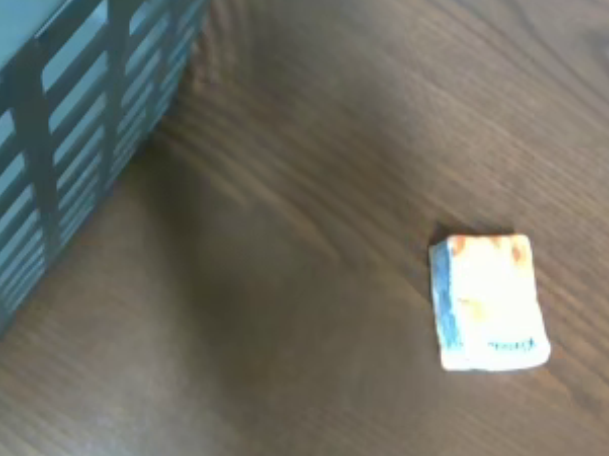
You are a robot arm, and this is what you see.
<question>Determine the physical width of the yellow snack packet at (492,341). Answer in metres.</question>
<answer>0.056 m</answer>
